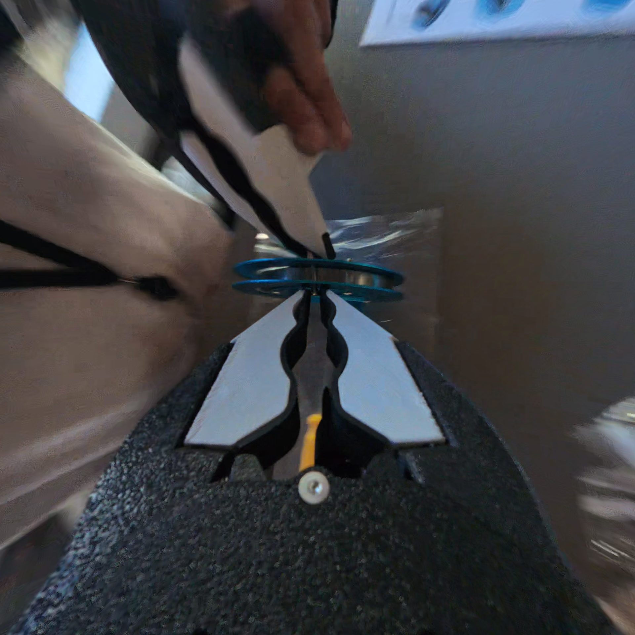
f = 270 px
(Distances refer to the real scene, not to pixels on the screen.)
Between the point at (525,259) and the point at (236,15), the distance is 24 cm.
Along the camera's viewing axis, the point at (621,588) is 17 cm out.
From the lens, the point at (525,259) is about 21 cm away.
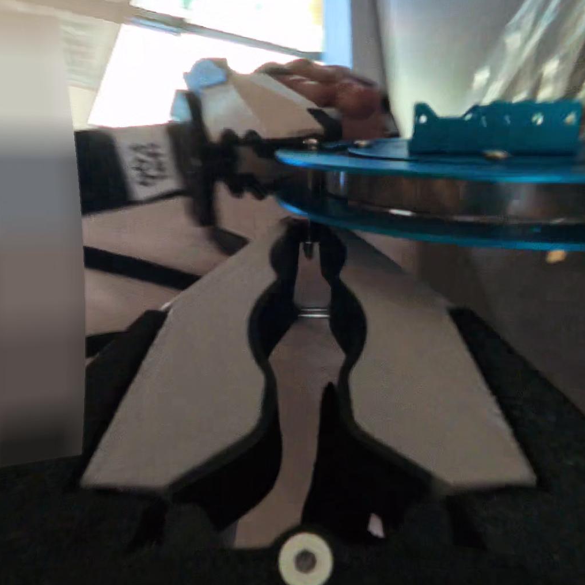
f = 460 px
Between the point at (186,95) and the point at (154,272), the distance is 15 cm.
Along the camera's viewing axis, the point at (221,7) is 297 cm out.
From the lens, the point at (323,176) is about 12 cm away.
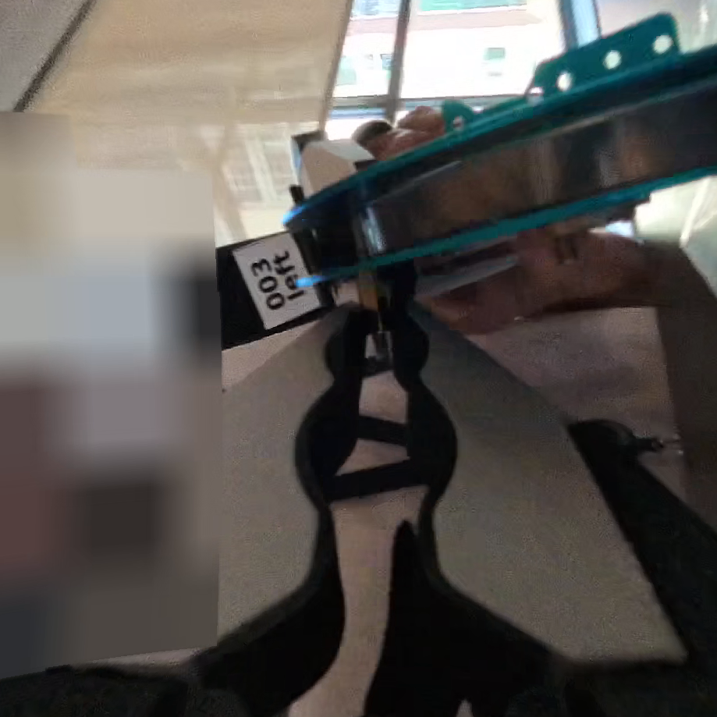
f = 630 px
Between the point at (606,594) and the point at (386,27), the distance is 388 cm.
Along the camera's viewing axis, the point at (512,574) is 7 cm out.
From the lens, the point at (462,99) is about 301 cm away.
